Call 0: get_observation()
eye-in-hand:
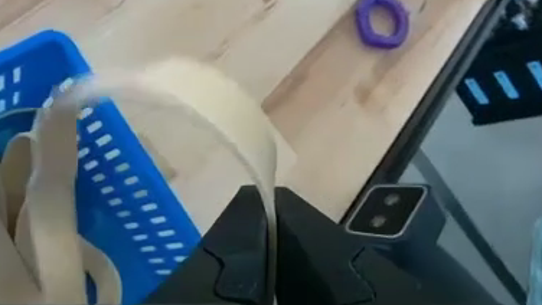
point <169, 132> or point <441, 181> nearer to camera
Point <169, 132>.
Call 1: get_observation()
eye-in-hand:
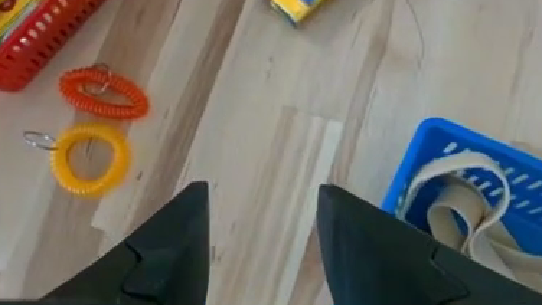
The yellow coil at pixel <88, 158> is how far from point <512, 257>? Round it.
~10 inches.
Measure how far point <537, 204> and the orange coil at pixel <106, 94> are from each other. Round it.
~10 inches.
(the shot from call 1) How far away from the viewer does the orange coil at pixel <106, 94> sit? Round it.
~12 inches.
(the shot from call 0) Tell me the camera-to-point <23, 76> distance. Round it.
~7 inches.
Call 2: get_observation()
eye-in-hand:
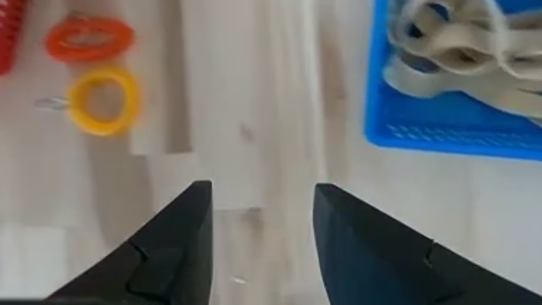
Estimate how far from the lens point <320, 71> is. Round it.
~12 inches.
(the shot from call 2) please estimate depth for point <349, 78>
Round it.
~12 inches.
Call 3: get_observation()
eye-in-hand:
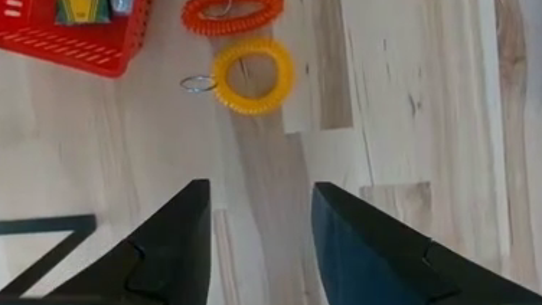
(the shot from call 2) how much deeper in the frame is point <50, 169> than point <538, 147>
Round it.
~3 inches.
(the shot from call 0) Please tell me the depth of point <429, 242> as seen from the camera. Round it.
~11 inches.
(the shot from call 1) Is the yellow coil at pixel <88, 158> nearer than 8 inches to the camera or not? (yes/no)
No.
